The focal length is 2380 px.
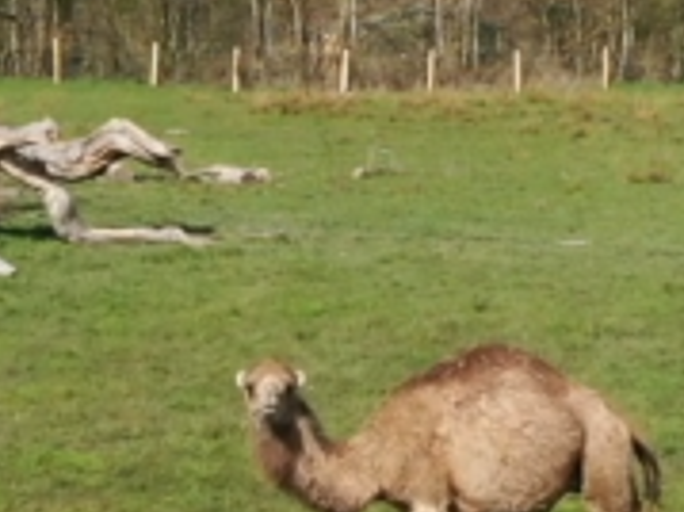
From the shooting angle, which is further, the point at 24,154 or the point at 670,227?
the point at 670,227

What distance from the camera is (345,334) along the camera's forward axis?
23.1m

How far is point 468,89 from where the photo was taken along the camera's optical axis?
191 ft

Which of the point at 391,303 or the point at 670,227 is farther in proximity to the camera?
the point at 670,227

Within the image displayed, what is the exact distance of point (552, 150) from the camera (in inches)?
1778

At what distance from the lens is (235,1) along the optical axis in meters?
79.7

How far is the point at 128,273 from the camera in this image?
2651 cm

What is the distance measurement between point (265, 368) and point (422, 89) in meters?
47.8

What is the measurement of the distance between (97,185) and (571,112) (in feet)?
52.7

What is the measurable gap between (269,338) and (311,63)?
46687mm

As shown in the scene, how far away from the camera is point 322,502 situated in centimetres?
1190

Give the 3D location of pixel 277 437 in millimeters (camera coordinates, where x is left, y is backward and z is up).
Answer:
(323, -11814, -901)

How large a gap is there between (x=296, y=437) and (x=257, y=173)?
19848 mm

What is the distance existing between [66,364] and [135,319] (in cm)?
240

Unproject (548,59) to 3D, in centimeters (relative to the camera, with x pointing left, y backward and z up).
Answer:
(-596, -7010, 571)

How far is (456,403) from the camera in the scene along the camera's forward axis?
38.9 ft

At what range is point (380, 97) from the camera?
54.9m

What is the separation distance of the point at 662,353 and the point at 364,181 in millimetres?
18058

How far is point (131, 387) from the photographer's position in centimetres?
2040

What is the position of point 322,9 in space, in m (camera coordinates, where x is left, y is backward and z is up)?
(0.65, -79.03, 8.13)
